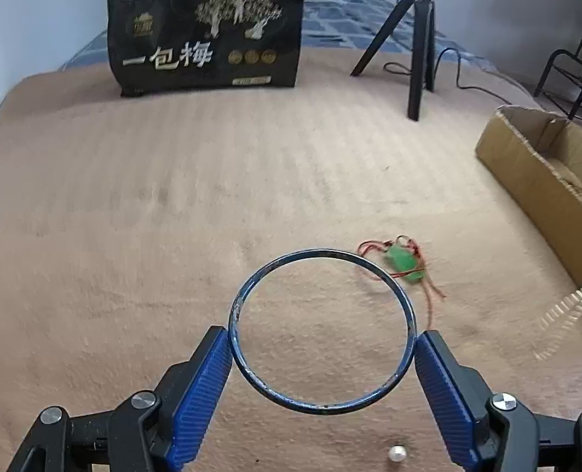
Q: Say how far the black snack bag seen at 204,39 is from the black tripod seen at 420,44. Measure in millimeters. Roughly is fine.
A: approx. 258 millimetres
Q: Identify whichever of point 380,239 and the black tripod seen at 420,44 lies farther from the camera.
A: the black tripod seen at 420,44
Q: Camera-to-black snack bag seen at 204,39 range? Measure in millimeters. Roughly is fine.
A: approx. 341 millimetres
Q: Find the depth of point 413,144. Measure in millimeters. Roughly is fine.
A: approx. 331 millimetres
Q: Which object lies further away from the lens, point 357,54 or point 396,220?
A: point 357,54
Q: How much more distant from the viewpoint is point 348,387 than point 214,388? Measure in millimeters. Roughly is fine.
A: approx. 71 millimetres
